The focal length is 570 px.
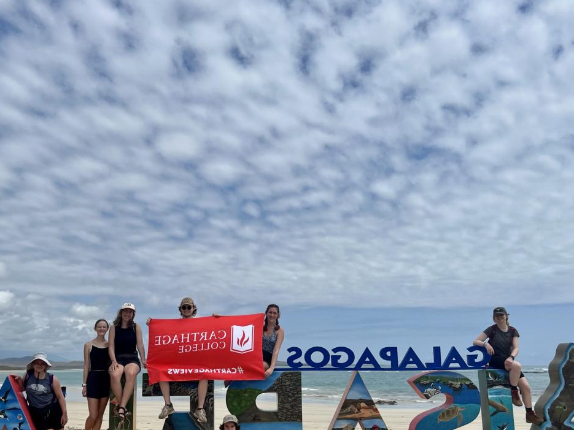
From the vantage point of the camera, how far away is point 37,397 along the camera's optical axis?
285 inches

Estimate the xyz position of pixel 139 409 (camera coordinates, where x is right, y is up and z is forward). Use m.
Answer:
(-6.70, -8.83, 24.98)

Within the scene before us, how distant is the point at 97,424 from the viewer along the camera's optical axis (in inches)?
288

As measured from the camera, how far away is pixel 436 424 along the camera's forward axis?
782 cm

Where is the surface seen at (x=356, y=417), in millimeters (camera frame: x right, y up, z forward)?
(955, -2797, 7781)

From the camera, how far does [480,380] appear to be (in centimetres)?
808

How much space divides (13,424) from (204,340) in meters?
2.71

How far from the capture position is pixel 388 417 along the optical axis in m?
21.7

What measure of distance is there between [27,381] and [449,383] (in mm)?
5773

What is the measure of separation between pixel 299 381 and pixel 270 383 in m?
0.46

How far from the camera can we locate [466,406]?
7919 millimetres

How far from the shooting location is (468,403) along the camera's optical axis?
26.1ft

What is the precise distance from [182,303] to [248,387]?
4.77 ft

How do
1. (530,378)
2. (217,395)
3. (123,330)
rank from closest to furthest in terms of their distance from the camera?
(123,330)
(217,395)
(530,378)

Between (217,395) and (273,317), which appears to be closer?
(273,317)

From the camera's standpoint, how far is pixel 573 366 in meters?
8.23

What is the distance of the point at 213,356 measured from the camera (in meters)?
7.48

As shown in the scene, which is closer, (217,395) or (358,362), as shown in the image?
(358,362)

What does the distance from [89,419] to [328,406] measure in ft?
65.0

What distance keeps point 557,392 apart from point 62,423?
6.88 metres

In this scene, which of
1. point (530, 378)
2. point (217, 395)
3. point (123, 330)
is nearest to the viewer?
point (123, 330)

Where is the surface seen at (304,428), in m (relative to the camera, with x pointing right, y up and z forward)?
(0.54, -6.59, 17.26)
